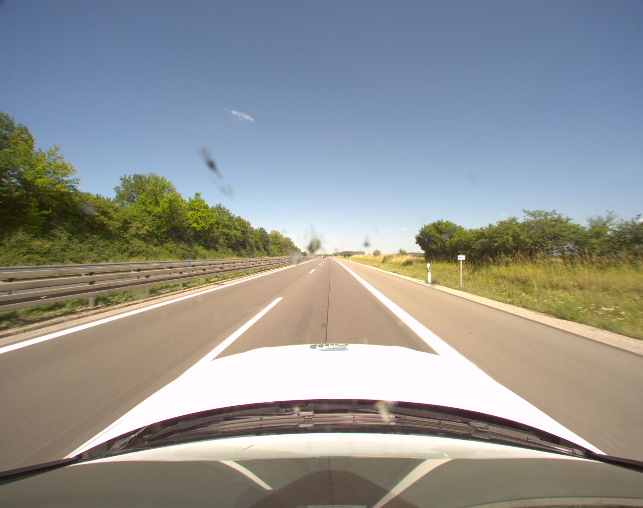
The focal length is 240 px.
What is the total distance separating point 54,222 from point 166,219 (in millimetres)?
15215

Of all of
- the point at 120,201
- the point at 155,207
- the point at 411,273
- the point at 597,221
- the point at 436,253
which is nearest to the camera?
the point at 597,221

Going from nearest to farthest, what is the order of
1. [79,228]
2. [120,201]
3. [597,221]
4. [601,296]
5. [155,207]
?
1. [601,296]
2. [597,221]
3. [79,228]
4. [120,201]
5. [155,207]

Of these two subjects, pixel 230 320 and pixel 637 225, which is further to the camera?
pixel 637 225

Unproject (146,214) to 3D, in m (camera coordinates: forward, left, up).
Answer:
(35.12, 26.13, 5.43)

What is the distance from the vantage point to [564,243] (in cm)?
1048

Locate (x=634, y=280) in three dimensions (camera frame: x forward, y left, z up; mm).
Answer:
(6579, -8441, -761)

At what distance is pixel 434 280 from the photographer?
44.3ft

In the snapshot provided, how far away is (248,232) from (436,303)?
236 ft

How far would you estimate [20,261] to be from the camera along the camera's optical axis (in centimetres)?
1896

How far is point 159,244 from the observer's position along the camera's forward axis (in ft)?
126

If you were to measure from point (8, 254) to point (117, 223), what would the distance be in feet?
33.6

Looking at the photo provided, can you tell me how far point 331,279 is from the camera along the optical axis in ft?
48.0

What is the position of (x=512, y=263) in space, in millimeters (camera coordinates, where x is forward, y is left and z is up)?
(11191, -8682, -509)

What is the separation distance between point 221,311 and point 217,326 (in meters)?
1.57

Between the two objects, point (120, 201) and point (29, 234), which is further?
point (120, 201)

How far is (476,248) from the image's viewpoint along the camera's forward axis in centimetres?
1582

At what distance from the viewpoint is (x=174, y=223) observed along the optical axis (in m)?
45.1

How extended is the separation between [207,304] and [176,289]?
3925mm

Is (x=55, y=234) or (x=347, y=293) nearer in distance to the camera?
(x=347, y=293)

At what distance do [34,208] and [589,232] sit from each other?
38.4 meters

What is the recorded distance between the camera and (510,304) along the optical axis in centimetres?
742

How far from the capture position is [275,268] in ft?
90.6
